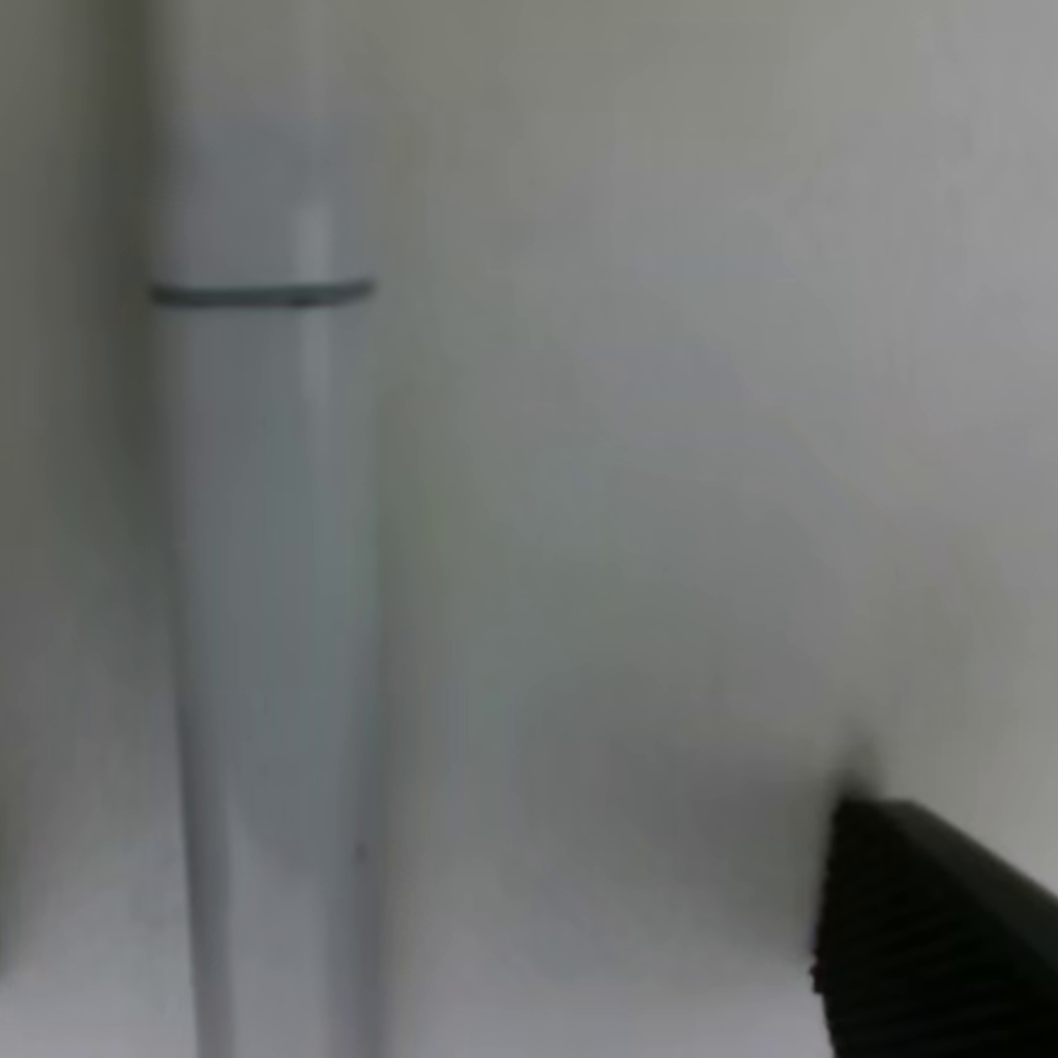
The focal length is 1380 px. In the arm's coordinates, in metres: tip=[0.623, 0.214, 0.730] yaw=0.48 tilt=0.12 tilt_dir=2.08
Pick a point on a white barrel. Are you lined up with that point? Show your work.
White barrel: at (276, 651)
Spot straight below the gripper: (391, 856)
Error right in the image ≈ -0.010 m
Error up in the image ≈ 0.024 m
Image right, in the arm's axes = (cos(yaw), sin(yaw)) = (cos(0.48), sin(0.48)) = (0.887, 0.462)
Image up, in the arm's axes = (-sin(yaw), cos(yaw)) = (-0.462, 0.887)
Move = error right * image right + error up * image up = -0.010 * (0.887, 0.462) + 0.024 * (-0.462, 0.887) = (-0.020, 0.017) m
Target = tip + move = (0.623, 0.214) + (-0.020, 0.017) = (0.603, 0.231) m
Length of the move = sqrt((-0.020)^2 + 0.017^2) = 0.026 m
Lined up (within 0.02 m)? 0.026 >= 0.02, so no
